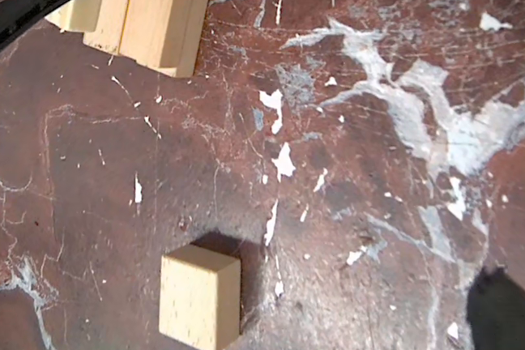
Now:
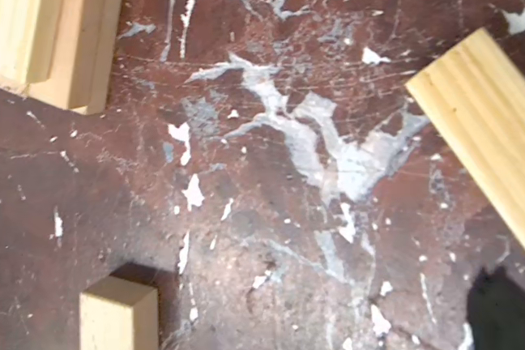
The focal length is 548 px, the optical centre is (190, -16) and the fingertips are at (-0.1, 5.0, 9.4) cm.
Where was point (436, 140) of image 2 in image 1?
out of view
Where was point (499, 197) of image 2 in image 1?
out of view
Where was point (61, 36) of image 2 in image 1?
out of view
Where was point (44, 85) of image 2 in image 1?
[136, 43]
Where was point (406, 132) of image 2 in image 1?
out of view
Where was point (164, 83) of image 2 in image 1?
[256, 49]
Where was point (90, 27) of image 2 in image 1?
out of view
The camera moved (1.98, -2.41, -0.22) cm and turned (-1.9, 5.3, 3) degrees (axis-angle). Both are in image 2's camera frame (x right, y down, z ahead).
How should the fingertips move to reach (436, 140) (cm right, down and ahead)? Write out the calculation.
Same point in image 1: out of view, so can't triangulate
Depth by eye ≈ 18.8 cm
Right of the camera ≈ 8.5 cm
Down from the camera ≈ 5.0 cm
From the fingertips = (right, down, depth) - fingertips = (8.5, 5.0, 18.8) - (-0.1, 5.0, 9.4) = (8.6, 0.0, 9.4) cm
Would the fingertips close on that exact spot? no
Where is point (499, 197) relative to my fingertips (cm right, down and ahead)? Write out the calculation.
Same point in image 1: out of view, so can't triangulate
Depth by eye ≈ 16.6 cm
Right of the camera ≈ 9.4 cm
Down from the camera ≈ 6.0 cm
From the fingertips = (right, down, depth) - fingertips = (9.4, 6.0, 16.6) - (-0.1, 5.0, 9.4) = (9.5, 1.0, 7.2) cm
Would the fingertips close on that exact spot? no
